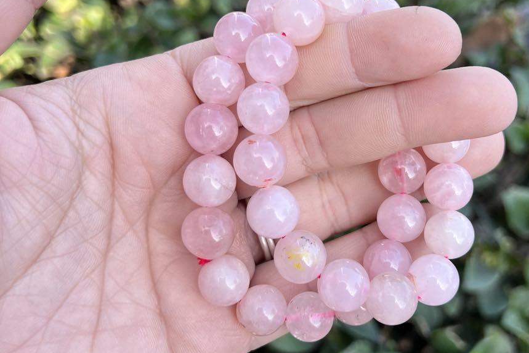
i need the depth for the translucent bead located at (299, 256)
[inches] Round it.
8 inches.
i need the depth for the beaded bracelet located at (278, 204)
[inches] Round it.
8 inches.
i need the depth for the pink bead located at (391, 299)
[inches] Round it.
8 inches.
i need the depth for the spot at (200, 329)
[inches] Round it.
8 inches.
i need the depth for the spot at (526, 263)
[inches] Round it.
8 inches.
